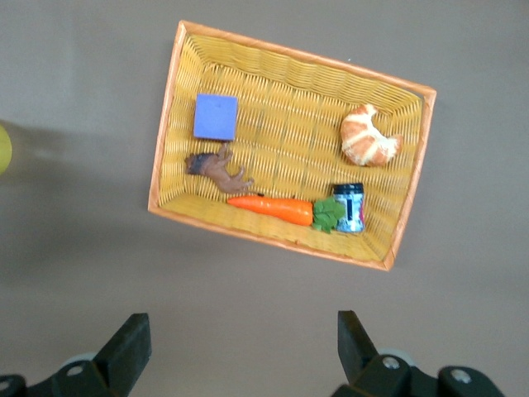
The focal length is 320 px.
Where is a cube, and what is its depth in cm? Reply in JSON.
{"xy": [216, 112], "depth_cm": 46.9}
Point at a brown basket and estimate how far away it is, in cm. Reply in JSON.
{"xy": [296, 95], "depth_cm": 52.9}
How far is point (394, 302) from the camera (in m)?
0.574
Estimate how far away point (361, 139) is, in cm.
49.4
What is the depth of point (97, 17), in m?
0.513
